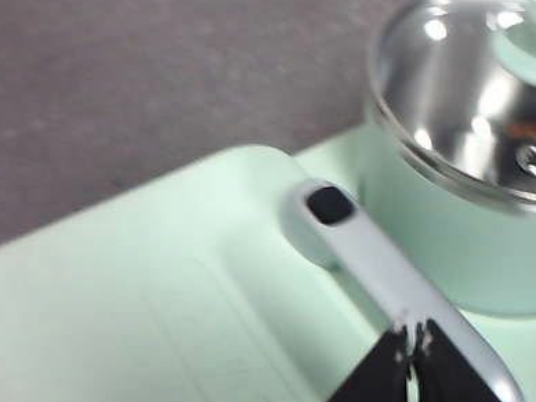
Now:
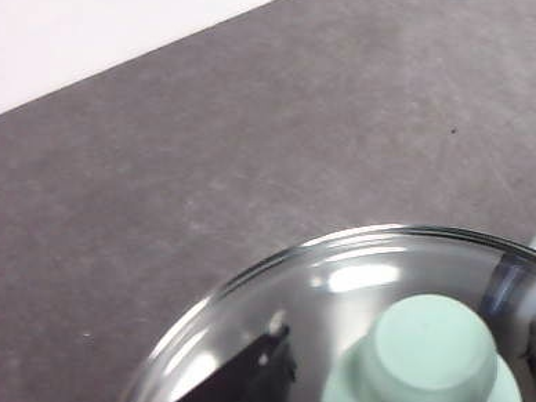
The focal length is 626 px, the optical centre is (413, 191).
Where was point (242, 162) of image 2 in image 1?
out of view
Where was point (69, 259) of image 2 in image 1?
[270, 21]
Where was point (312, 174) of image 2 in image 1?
hidden
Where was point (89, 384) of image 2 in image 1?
[286, 97]
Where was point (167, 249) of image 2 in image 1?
[338, 29]
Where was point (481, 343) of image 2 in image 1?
out of view
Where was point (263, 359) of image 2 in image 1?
on the gripper
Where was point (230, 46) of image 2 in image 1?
out of view
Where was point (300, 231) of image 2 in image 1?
hidden
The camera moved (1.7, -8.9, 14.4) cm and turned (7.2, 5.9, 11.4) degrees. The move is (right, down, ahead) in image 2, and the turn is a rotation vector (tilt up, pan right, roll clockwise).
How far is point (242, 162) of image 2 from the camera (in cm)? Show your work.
Same point in image 1: out of view, so can't triangulate
Depth ≈ 47.9 cm
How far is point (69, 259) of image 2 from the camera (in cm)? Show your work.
Same point in image 1: (270, 21)
Lens distortion: small
Without the rotation = (270, 21) rotated by (-7.2, -5.9, -11.4) degrees = (181, 137)
Parallax in y = 137 - 259 = -122 px
Pixels from centre = 137 - 191 = -54 px
Depth = (focal length * move down - pixels from centre * move ahead) / parallax = (626 * (-8.9) - (-54) * 14.4) / (-122) = (-5571.4 - (-777.6)) / (-122) = -4793.8 / (-122) = 39.3 cm
